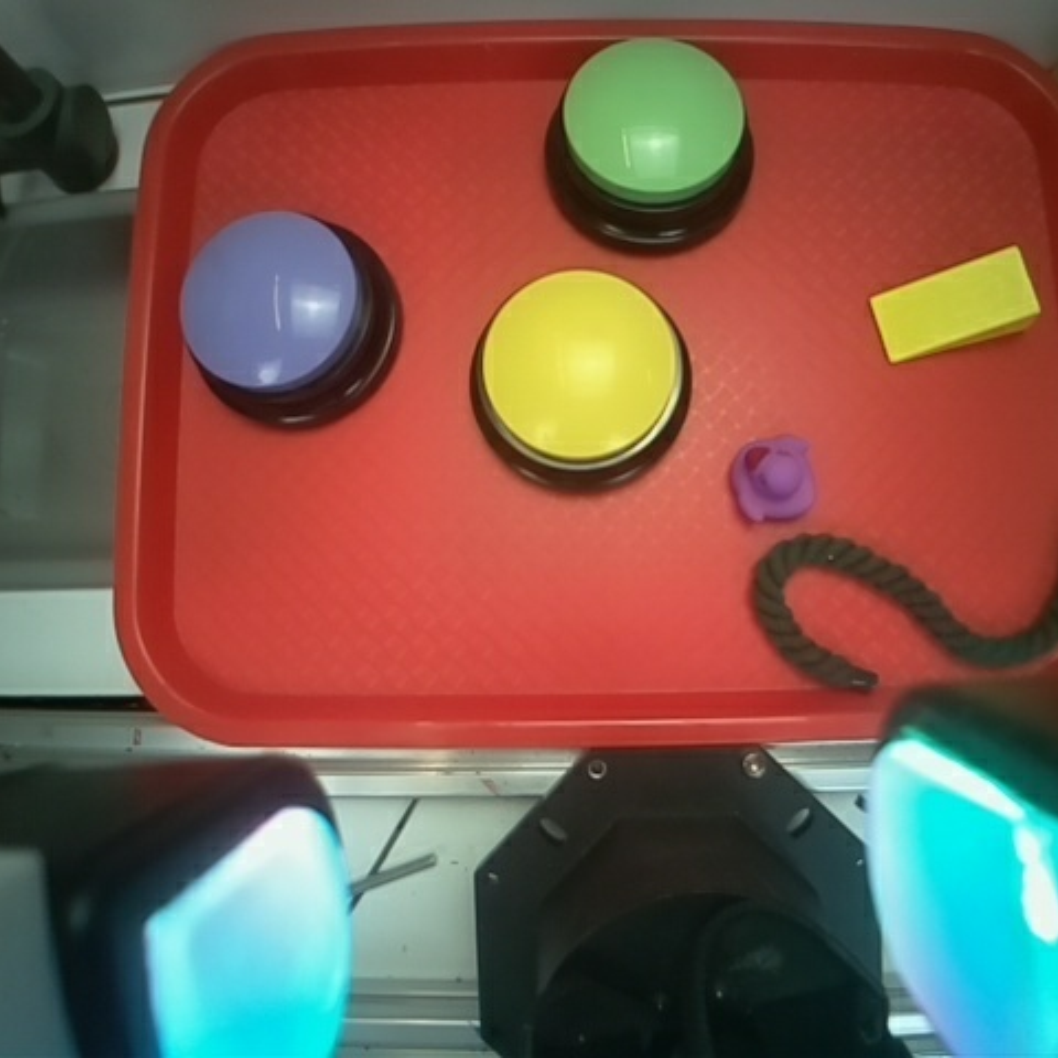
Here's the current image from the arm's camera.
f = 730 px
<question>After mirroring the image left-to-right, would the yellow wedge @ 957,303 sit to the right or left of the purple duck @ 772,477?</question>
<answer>Left</answer>
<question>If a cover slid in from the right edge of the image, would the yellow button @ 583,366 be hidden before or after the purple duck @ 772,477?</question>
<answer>After</answer>
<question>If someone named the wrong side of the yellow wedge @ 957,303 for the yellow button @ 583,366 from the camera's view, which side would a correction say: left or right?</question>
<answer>Left</answer>
